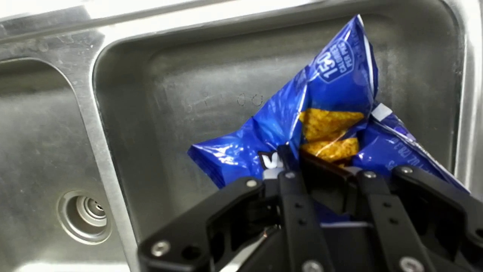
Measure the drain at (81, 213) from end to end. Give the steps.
Real size ~ 11.6 cm
Edge pixels: (70, 192), (96, 243)
Size in the image = sqrt((96 - 70)**2 + (243 - 192)**2) = 57 px
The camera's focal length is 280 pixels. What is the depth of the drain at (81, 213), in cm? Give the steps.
Depth = focal length * real size / size in the image = 280 * 11.6 / 57 = 57.0 cm
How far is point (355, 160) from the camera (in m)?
0.15
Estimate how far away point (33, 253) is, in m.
0.58
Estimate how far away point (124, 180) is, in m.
0.34
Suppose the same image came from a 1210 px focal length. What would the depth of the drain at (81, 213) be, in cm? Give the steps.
Depth = focal length * real size / size in the image = 1210 * 11.6 / 57 = 246.2 cm
